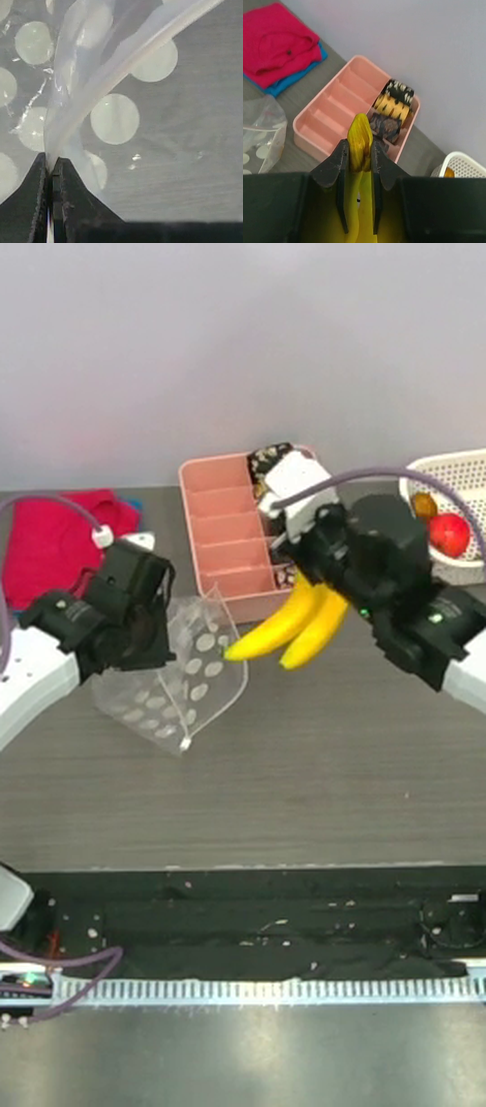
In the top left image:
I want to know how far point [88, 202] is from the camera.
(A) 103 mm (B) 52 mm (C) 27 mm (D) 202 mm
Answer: A
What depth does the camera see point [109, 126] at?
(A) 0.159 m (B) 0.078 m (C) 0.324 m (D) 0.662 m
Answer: C
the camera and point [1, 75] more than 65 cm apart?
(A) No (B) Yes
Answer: A
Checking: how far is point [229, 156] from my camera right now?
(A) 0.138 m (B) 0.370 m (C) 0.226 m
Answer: B
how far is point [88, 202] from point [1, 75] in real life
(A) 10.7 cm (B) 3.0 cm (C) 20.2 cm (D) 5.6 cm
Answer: C
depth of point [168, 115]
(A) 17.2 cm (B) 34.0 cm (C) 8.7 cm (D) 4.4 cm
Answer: B
